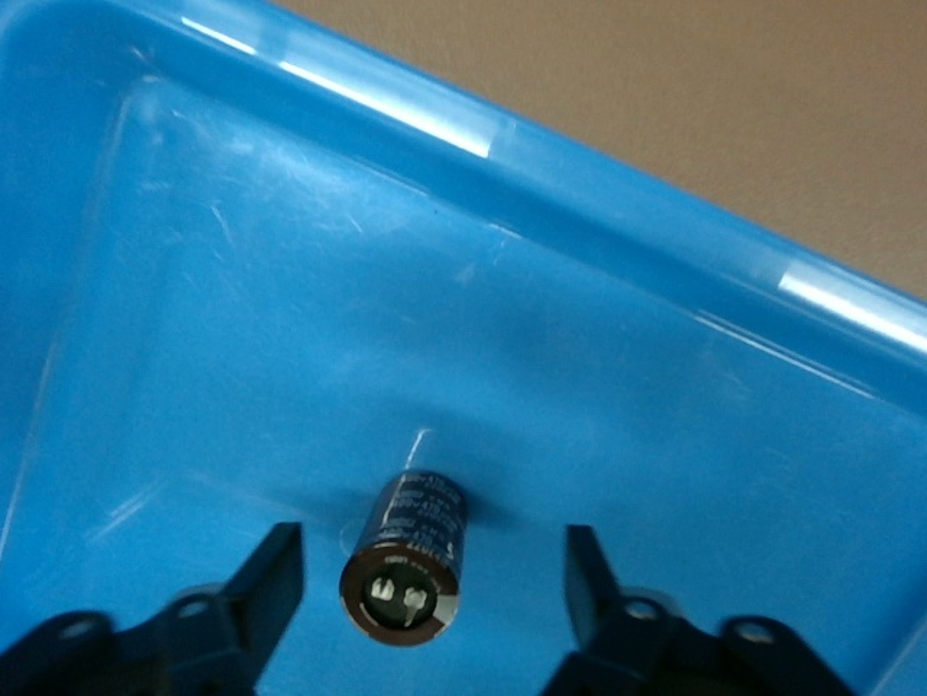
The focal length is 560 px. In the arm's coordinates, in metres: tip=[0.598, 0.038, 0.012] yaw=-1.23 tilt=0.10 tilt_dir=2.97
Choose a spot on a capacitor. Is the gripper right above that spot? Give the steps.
Capacitor: pixel (407, 567)
Where the gripper would land: (432, 566)
Gap right in the image ≈ -0.004 m
Gap up in the image ≈ 0.014 m
Image right, in the arm's axes = (cos(yaw), sin(yaw)) = (cos(-1.23), sin(-1.23)) = (0.334, -0.942)
Image up, in the arm's axes = (-sin(yaw), cos(yaw)) = (0.942, 0.334)
Move = gap right × image right + gap up × image up = -0.004 × (0.334, -0.942) + 0.014 × (0.942, 0.334) = (0.012, 0.008) m
New position = tip + move = (0.598, 0.038) + (0.012, 0.008) = (0.610, 0.046) m
Length of the move = √(0.012² + 0.008²) = 0.014 m
Lined up (within 0.02 m)? 0.014 < 0.02, so yes
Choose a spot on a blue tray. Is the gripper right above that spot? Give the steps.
Blue tray: pixel (639, 361)
Where the gripper would land: (432, 566)
Gap right in the image ≈ 0.061 m
Gap up in the image ≈ 0.058 m
Image right, in the arm's axes = (cos(yaw), sin(yaw)) = (cos(-1.23), sin(-1.23)) = (0.334, -0.942)
Image up, in the arm's axes = (-sin(yaw), cos(yaw)) = (0.942, 0.334)
Move = gap right × image right + gap up × image up = 0.061 × (0.334, -0.942) + 0.058 × (0.942, 0.334) = (0.075, -0.038) m
New position = tip + move = (0.598, 0.038) + (0.075, -0.038) = (0.673, 0.000) m
Length of the move = √(0.075² + (-0.038)²) = 0.084 m
Lined up (within 0.02 m)? 0.084 ≥ 0.02, so no
